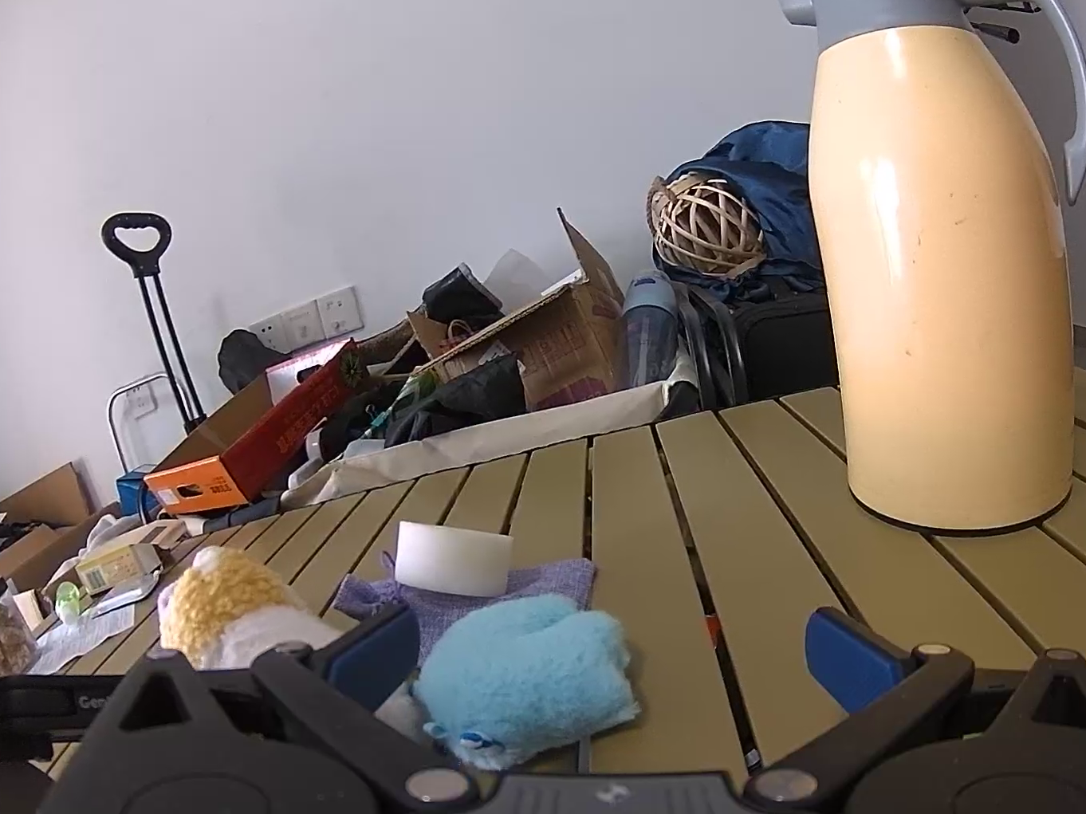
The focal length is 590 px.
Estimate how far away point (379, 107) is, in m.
0.915
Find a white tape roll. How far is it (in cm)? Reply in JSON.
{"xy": [454, 559], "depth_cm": 27.4}
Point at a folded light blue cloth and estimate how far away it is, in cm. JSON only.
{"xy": [534, 678], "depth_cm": 19.9}
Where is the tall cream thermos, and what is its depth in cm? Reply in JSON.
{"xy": [949, 256], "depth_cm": 21.7}
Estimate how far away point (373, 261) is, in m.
1.023
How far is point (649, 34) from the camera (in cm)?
89.9
